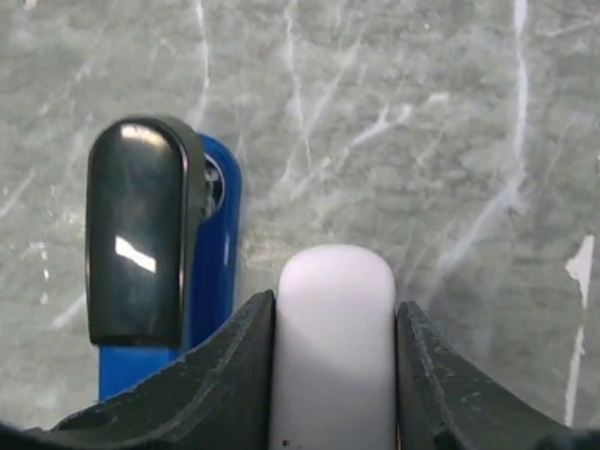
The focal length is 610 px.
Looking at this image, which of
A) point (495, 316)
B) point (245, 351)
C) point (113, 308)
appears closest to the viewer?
point (245, 351)

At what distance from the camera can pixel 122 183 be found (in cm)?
16.8

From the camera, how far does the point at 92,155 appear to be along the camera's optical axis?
0.559 ft

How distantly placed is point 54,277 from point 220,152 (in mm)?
76

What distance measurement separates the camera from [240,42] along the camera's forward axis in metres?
0.236

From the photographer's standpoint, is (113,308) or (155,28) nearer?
(113,308)

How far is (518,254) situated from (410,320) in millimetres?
118

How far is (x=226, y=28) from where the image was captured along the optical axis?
0.777 feet

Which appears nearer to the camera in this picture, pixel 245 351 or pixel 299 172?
pixel 245 351

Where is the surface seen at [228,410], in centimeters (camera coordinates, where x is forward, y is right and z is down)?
(9.4, -1.1, 2.9)

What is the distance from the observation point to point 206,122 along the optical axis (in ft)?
0.766

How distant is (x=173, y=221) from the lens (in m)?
0.169

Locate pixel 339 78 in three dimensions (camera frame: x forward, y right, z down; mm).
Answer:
(234, 16, -56)

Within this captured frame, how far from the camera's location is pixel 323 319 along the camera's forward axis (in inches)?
5.18

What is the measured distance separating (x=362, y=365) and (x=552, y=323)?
12.4 cm

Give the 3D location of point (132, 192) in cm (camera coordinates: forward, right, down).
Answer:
(16.8, -4.4, -0.9)

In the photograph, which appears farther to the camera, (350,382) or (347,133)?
(347,133)

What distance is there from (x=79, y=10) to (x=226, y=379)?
0.631 feet

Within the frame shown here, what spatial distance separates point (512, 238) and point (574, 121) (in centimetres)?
5.3

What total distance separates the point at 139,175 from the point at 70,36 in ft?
0.333

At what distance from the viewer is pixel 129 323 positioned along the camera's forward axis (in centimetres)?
17.0

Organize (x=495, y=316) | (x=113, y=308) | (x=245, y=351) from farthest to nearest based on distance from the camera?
(x=495, y=316), (x=113, y=308), (x=245, y=351)

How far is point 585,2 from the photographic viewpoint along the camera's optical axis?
0.233m
